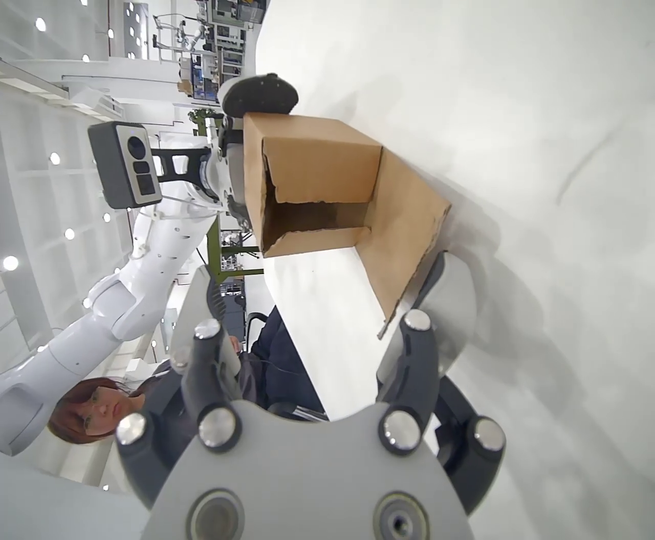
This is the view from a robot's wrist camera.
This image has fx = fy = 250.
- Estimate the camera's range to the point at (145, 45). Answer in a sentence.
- From the viewpoint of this photo, the point at (145, 45) is 4805 millimetres away.
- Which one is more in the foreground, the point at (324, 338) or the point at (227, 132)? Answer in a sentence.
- Depth-wise, of the point at (324, 338) and the point at (227, 132), the nearer is the point at (227, 132).
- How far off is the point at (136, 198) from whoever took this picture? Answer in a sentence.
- The camera sees the point at (136, 198) at a depth of 207 millimetres.
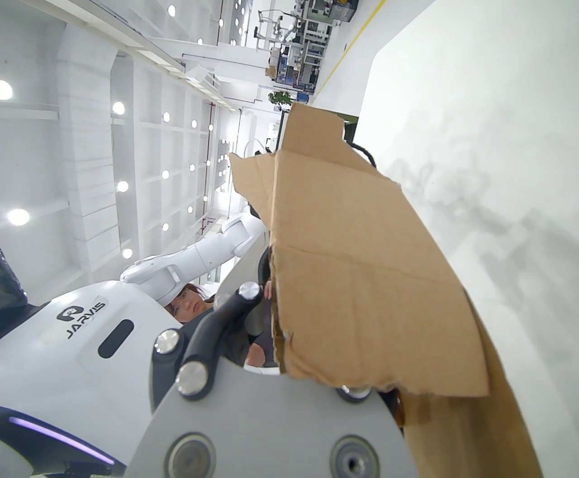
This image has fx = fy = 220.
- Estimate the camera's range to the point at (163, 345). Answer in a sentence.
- From the viewpoint of this photo, the point at (163, 345) is 71 millimetres away.
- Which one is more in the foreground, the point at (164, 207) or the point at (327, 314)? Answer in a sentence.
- Depth-wise, of the point at (164, 207) and the point at (327, 314), the nearer is the point at (327, 314).
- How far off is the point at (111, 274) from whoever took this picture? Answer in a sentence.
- The camera sees the point at (111, 274) at a depth of 4410 millimetres.
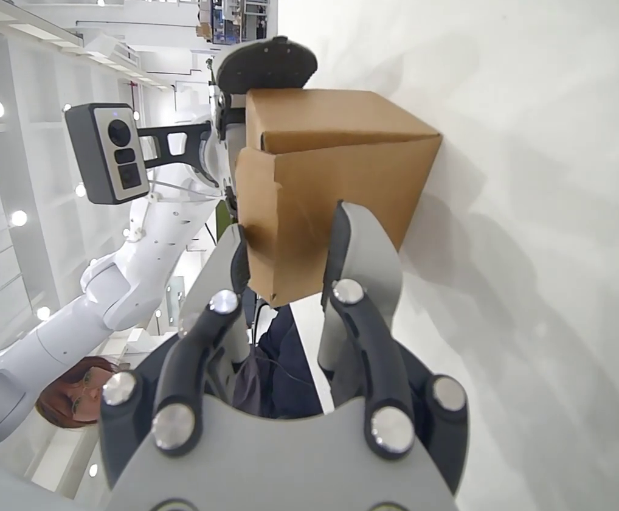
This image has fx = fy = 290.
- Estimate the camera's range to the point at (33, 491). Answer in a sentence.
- From the viewpoint of this photo, the point at (33, 491) is 316 millimetres away.
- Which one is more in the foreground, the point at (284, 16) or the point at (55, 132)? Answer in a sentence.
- Depth-wise, of the point at (284, 16) and the point at (55, 132), the nearer is the point at (284, 16).
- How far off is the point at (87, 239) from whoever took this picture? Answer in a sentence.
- The camera sees the point at (87, 239) at a depth of 5357 millimetres.
